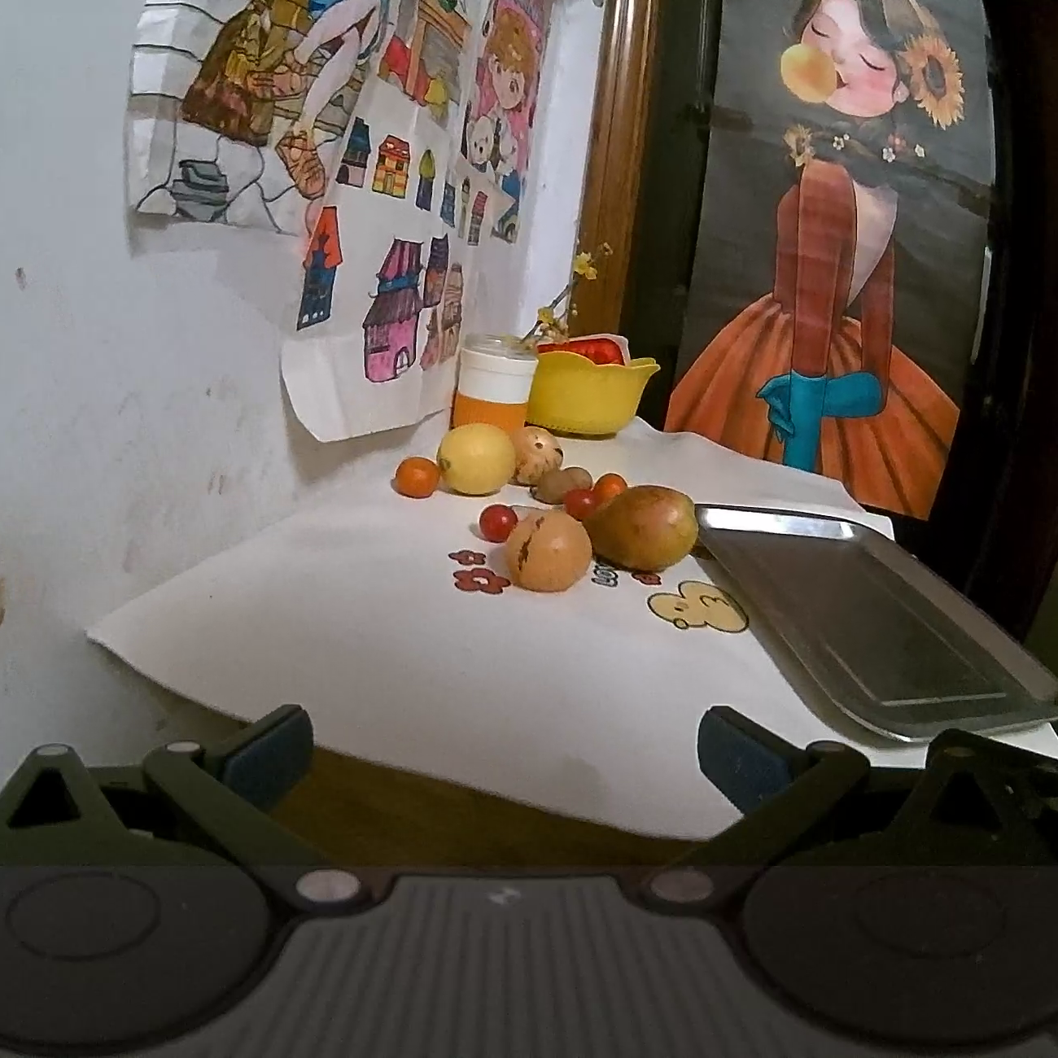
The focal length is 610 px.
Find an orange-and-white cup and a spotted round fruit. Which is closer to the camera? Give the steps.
Orange-and-white cup: at (497, 369), depth ~ 60.4 cm
Spotted round fruit: at (547, 548), depth ~ 31.8 cm
Depths: 31.8 < 60.4
Closer: spotted round fruit
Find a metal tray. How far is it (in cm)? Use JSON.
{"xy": [876, 640], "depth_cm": 32.6}
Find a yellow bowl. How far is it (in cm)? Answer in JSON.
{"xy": [579, 395], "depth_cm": 67.6}
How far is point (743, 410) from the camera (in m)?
1.039
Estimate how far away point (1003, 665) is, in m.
0.298
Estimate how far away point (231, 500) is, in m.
0.318
